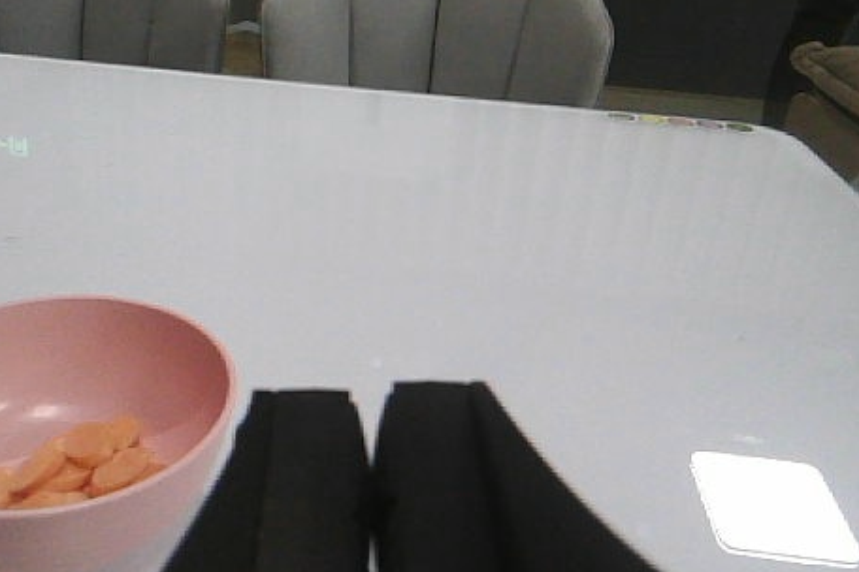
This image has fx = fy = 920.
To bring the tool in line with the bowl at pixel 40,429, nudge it left.
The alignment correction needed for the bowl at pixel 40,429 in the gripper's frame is 130mm left and 148mm down.
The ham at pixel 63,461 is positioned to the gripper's left.
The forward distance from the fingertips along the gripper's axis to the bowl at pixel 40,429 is 223mm.
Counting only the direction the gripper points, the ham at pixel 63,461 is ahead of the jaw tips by 208mm.
